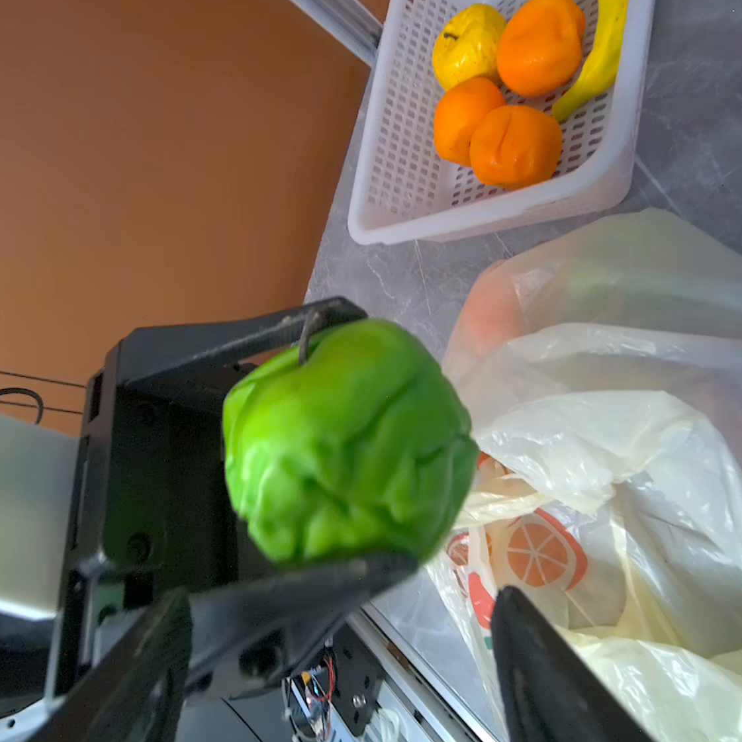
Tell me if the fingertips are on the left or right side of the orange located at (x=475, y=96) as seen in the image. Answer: left
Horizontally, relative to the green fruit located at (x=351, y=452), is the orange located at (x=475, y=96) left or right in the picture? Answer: right
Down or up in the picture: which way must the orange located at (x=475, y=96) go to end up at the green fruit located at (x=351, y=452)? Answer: down
